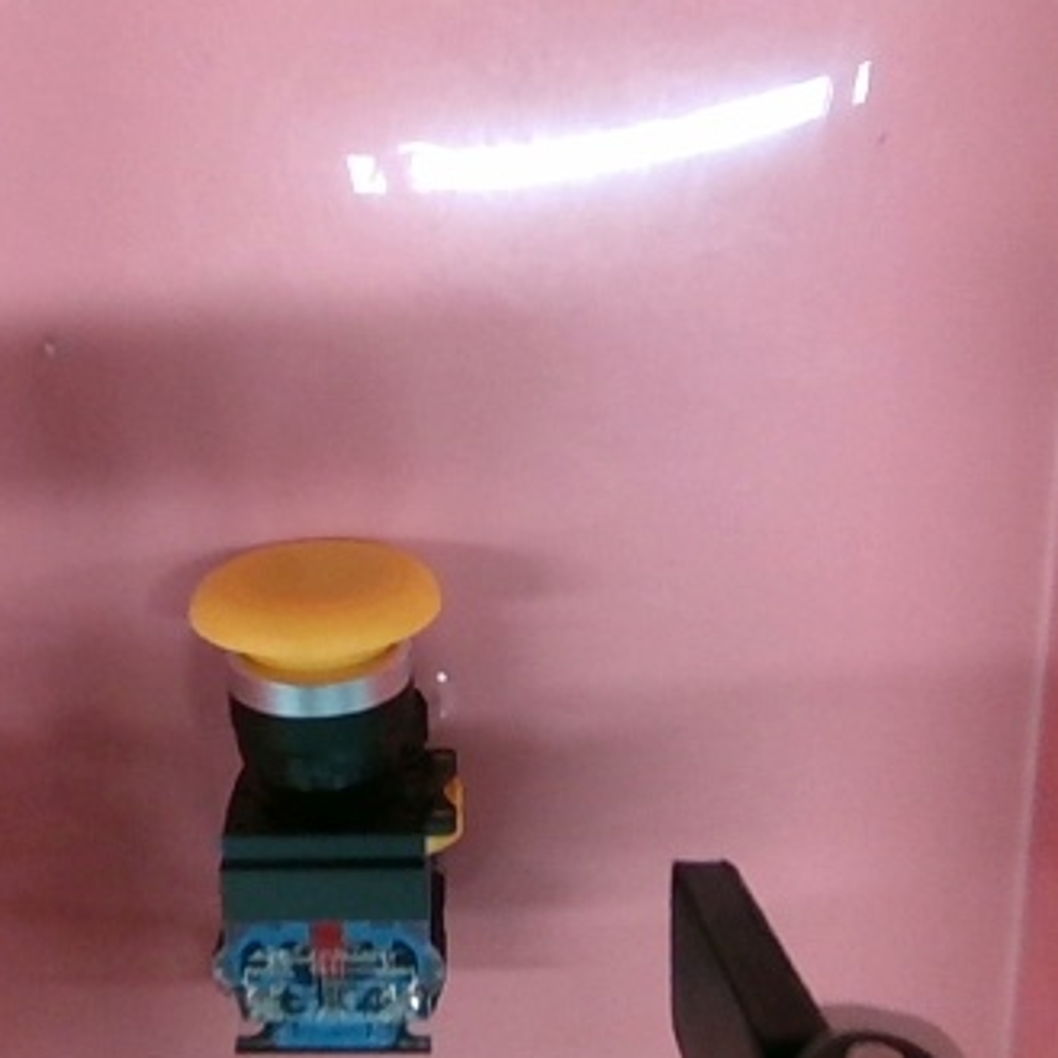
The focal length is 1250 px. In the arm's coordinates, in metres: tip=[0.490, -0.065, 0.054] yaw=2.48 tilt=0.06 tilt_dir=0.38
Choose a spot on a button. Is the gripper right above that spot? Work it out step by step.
Button: at (323, 754)
Spot straight below the gripper: (320, 790)
Gap right in the picture ≈ 0.001 m
Gap up in the picture ≈ 0.006 m
Picture right, in the arm's axes = (cos(yaw), sin(yaw)) = (cos(2.48), sin(2.48)) = (-0.789, 0.614)
Picture up, in the arm's axes = (-sin(yaw), cos(yaw)) = (-0.614, -0.789)
Move = gap right × picture right + gap up × picture up = 0.001 × (-0.789, 0.614) + 0.006 × (-0.614, -0.789) = (-0.004, -0.004) m
Goal = tip + move = (0.490, -0.065) + (-0.004, -0.004) = (0.486, -0.069) m
Length of the move = √((-0.004)² + (-0.004)²) = 0.006 m
Lined up (within 0.02 m)? 0.006 < 0.02, so yes
